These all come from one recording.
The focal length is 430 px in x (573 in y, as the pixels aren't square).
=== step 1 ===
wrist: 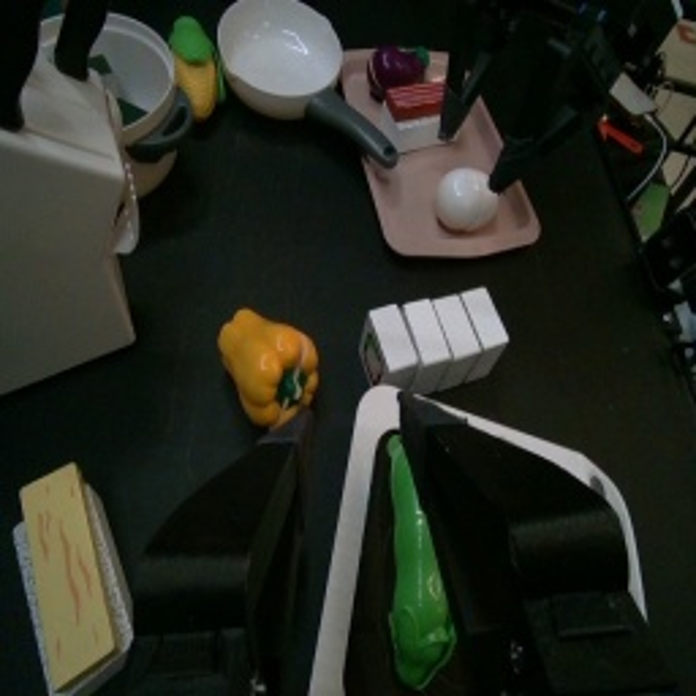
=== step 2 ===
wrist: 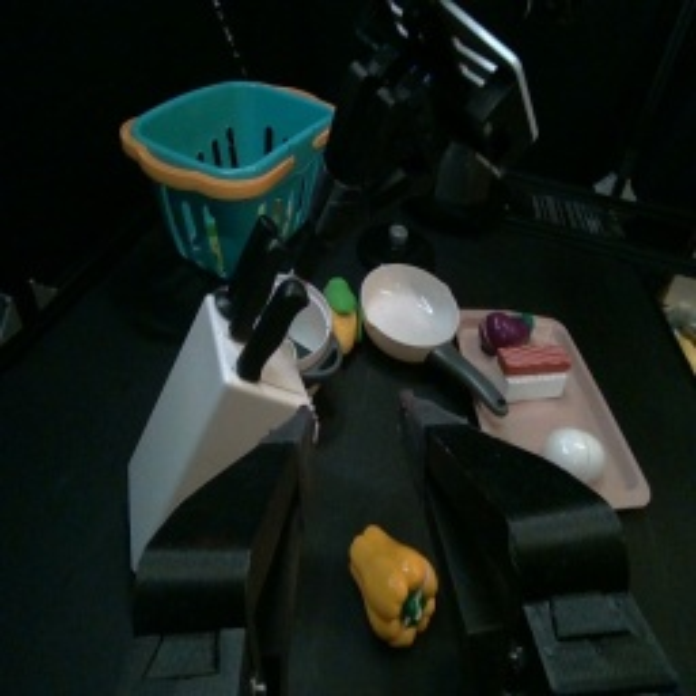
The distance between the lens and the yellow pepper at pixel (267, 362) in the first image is 241 mm.
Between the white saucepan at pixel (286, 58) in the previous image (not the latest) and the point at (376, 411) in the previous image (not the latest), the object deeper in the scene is the white saucepan at pixel (286, 58) in the previous image (not the latest).
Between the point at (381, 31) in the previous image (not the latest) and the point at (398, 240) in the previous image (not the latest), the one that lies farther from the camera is the point at (381, 31) in the previous image (not the latest).
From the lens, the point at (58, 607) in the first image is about 190 mm away.
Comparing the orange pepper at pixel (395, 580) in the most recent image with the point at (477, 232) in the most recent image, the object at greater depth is the point at (477, 232) in the most recent image.
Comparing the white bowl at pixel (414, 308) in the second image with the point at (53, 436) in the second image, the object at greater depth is the white bowl at pixel (414, 308) in the second image.
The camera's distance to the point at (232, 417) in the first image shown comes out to 278 mm.
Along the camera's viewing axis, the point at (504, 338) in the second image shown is 498 mm out.
